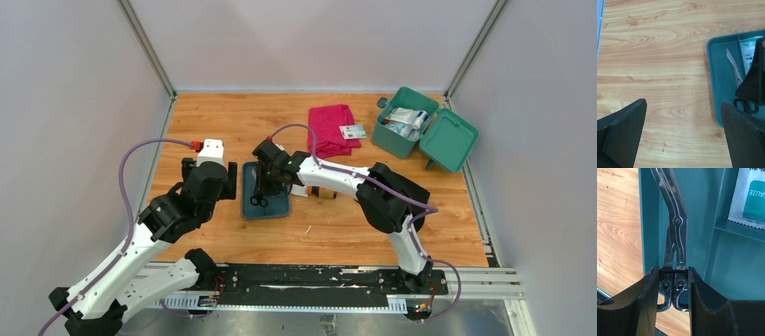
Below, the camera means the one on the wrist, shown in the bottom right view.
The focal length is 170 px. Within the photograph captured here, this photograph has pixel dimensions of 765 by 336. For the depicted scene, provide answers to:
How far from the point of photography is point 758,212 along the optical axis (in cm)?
13.9

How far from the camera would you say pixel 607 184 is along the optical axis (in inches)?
8.57

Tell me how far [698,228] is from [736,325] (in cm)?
15.3

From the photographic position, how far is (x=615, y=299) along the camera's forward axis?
0.260ft

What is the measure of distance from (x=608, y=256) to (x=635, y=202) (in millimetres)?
131

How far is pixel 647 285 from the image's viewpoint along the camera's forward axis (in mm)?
101

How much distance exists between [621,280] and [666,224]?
16.4 centimetres

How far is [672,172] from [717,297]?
8.5 cm

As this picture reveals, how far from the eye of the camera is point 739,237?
0.529 feet

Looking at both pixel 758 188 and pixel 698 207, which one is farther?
pixel 698 207

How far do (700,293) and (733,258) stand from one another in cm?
9.9

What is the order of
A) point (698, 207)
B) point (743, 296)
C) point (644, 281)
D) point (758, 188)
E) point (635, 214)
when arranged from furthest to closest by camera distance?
point (635, 214) > point (743, 296) > point (698, 207) > point (758, 188) > point (644, 281)

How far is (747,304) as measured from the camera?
1.32 inches

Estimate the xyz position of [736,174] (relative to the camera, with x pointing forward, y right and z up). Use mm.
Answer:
(138, 45, 64)

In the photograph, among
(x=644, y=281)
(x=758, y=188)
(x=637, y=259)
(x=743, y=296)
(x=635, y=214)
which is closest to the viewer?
(x=644, y=281)

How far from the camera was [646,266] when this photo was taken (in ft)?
0.694

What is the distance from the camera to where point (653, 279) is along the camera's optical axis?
0.112 metres

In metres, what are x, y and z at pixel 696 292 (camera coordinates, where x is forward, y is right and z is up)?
(0.089, 0.008, -0.021)

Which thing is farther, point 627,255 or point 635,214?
point 627,255

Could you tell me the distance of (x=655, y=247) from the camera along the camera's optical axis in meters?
0.213

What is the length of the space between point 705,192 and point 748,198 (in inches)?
1.56

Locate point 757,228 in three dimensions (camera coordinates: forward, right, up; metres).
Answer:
(0.146, 0.066, 0.021)

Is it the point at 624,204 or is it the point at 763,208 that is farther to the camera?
the point at 624,204
